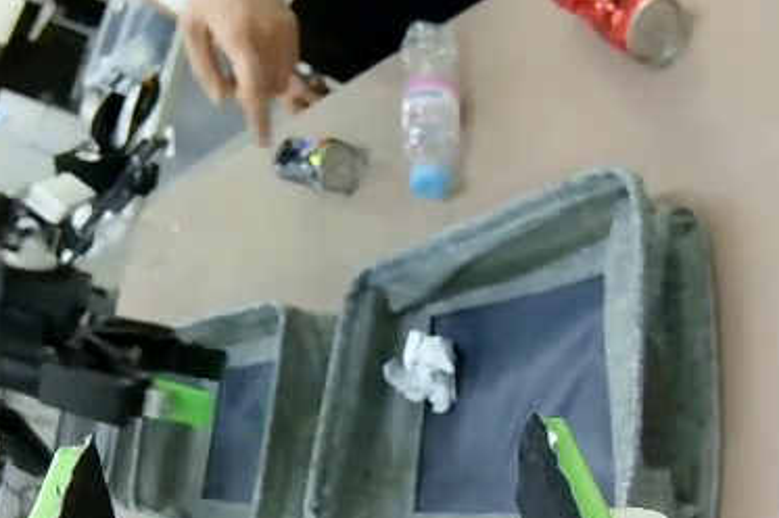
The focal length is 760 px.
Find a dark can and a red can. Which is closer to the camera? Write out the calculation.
Dark can: at (318, 163), depth ≈ 75.4 cm
Red can: at (617, 5), depth ≈ 47.5 cm
Compare the depths: 47.5 < 75.4
Closer: red can
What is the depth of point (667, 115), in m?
0.464
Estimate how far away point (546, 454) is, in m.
0.122
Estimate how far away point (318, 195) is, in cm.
83.7
